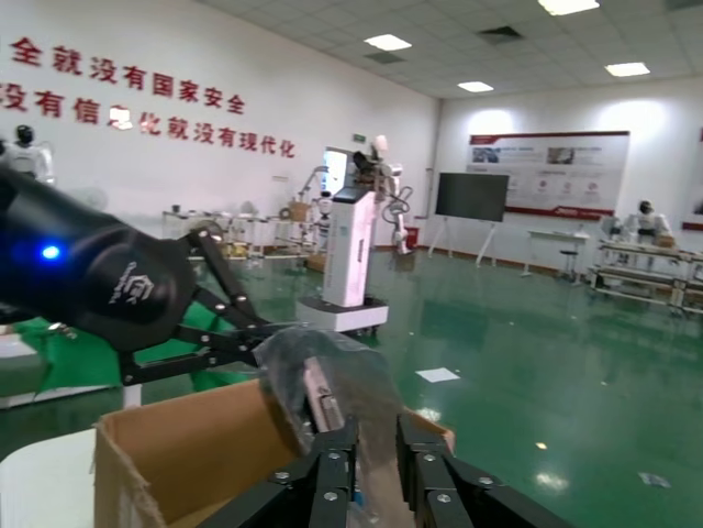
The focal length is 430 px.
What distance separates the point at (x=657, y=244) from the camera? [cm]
It's about 592.5 centimetres away.

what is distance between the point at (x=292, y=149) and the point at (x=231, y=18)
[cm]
That's roughly 203.5 centimetres.

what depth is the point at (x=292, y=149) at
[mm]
It's roughly 7035 millimetres from the lens.

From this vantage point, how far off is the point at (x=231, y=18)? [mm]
Maybe 6157 millimetres.

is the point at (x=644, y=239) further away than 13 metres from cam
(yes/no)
no

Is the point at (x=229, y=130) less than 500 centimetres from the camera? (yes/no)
no

